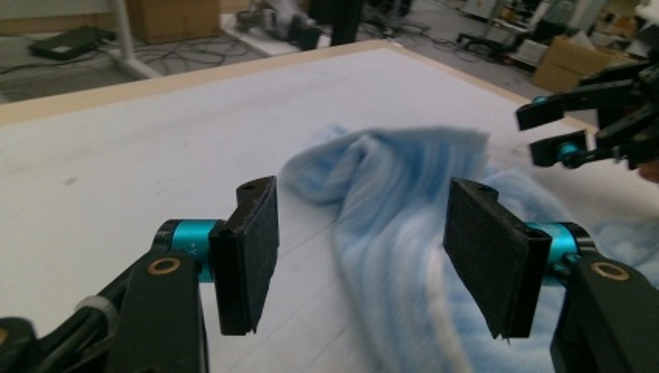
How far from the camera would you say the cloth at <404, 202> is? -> The camera is 220 mm from the cloth at <404, 202>.
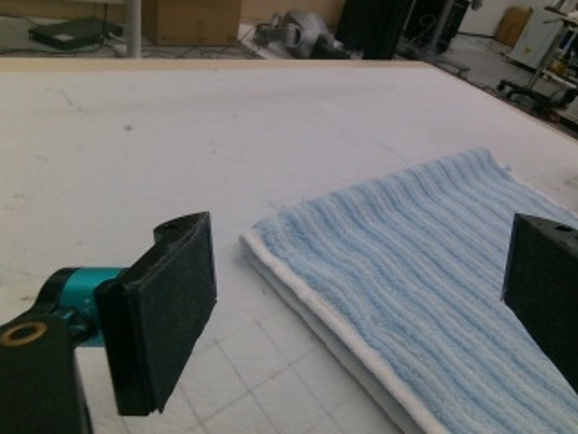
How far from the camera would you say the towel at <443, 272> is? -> The camera is 225 mm from the towel at <443, 272>.
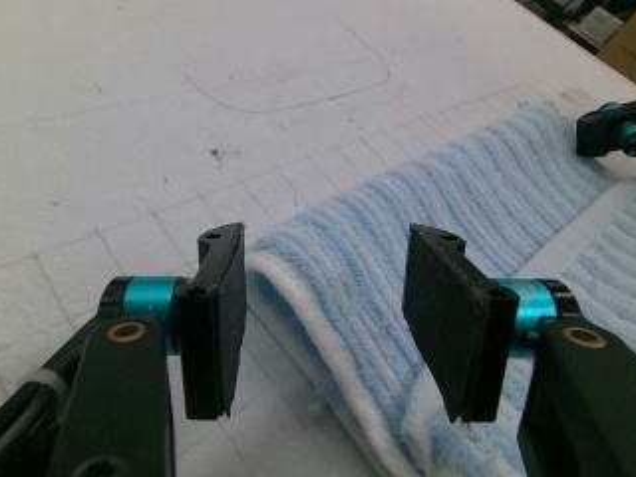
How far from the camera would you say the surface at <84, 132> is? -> The camera is 159 mm from the surface at <84, 132>.
